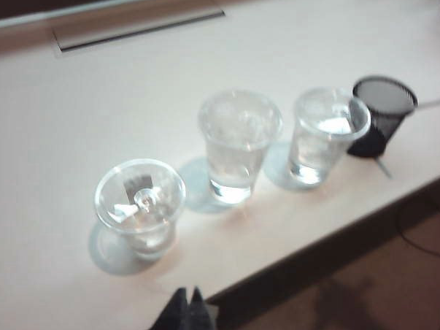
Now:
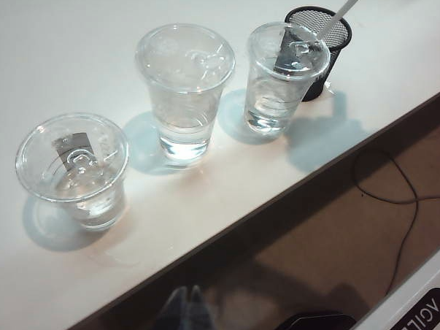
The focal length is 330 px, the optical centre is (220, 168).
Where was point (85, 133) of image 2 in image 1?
[149, 176]
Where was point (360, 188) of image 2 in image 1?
[405, 239]
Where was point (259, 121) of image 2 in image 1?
[300, 172]
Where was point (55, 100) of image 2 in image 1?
[124, 141]
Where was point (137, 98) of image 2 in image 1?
[192, 143]
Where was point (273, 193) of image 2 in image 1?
[310, 240]
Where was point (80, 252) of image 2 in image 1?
[133, 278]
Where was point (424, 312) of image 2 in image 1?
out of view
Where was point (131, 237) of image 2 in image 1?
[178, 269]
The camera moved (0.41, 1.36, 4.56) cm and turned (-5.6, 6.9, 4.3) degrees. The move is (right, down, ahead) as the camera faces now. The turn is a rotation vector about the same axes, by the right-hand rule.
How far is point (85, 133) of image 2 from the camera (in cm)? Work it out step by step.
In image 1: (149, 176)
Lens distortion: small
With the camera's turn undone = (149, 176) rotated by (5.6, -6.9, -4.3) degrees = (106, 150)
Parallax in x = 106 − 85 = 21 px
Pixels from centre = 106 − 220 = -114 px
Depth = (focal length × move right − pixels from centre × move ahead) ÷ parallax = (330 × 0.41 − (-114) × 4.56) ÷ 21 = (135.3 − (-519.84)) ÷ 21 = 655.14 ÷ 21 = 31.2 cm
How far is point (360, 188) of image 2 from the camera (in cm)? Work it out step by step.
In image 1: (405, 239)
Lens distortion: small
With the camera's turn undone = (405, 239) rotated by (5.6, -6.9, -4.3) degrees = (357, 191)
Parallax in x = 357 − 360 = -3 px, too small to triangulate
Depth by eye ≈ 131.6 cm
